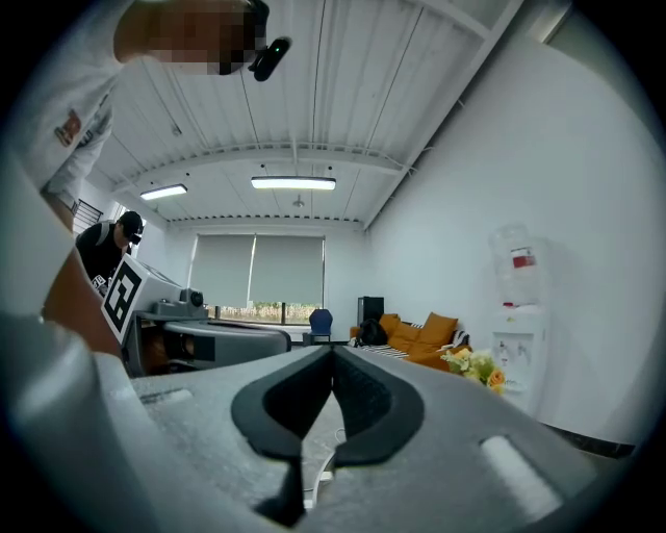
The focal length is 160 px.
Question: Give me the range from the camera to the spot at (305,331). In m, please.
Answer: approximately 3.31 metres

Question: Depth estimate for the spot at (310,153), please. In m, please.
Answer: approximately 1.87 metres

Question: Who's farther from the camera here, the spot at (441,184) or the spot at (220,178)?
Answer: the spot at (220,178)

Question: I'm trying to figure out if the spot at (444,320) or the spot at (269,207) is closer to the camera. Which?
Answer: the spot at (444,320)

Question: What is the Euclidean distance between the spot at (269,207) and the spot at (441,184)? In m, please.
Answer: approximately 3.24 metres

Question: How far does the camera sit from the spot at (398,258)? In m, please.
Answer: approximately 2.48 metres

